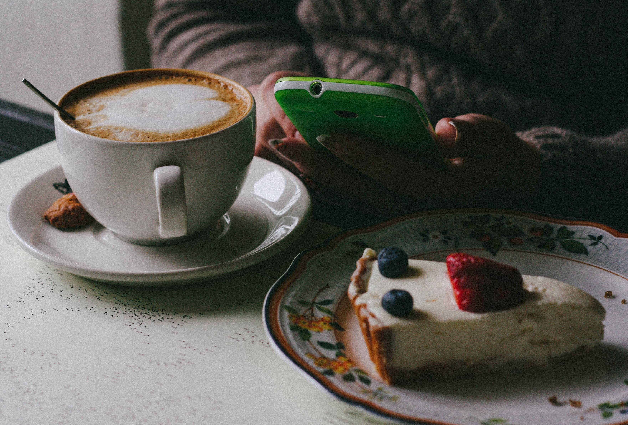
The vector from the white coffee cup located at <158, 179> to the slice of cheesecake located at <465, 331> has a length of 15.4 cm.
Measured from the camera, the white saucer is 36.9 cm away.
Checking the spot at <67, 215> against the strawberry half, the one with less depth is the strawberry half.
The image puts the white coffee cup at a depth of 33.6 cm.
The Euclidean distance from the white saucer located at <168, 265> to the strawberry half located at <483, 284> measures 15.8 cm.
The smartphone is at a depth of 36.8 cm.
